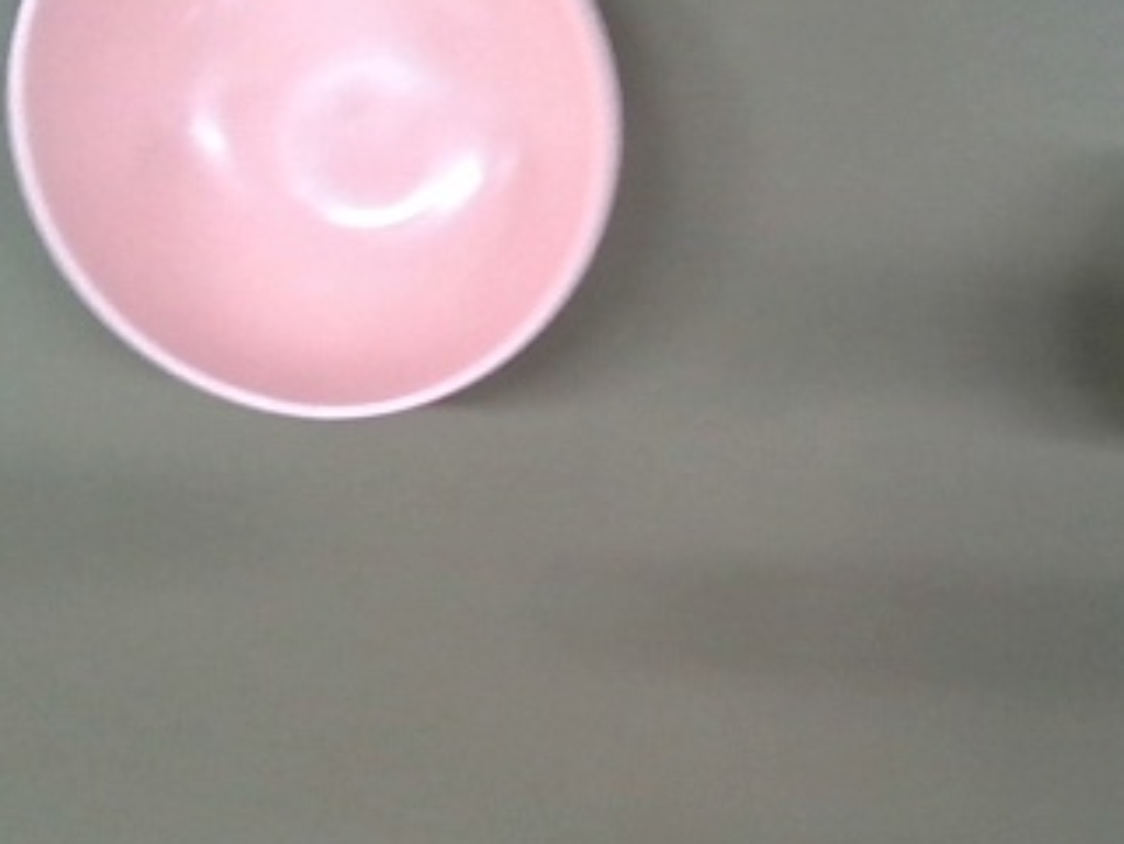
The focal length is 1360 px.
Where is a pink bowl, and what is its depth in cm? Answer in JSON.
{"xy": [313, 92], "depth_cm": 34.9}
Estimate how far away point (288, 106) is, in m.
0.35
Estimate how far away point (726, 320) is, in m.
0.38
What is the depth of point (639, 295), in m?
0.38
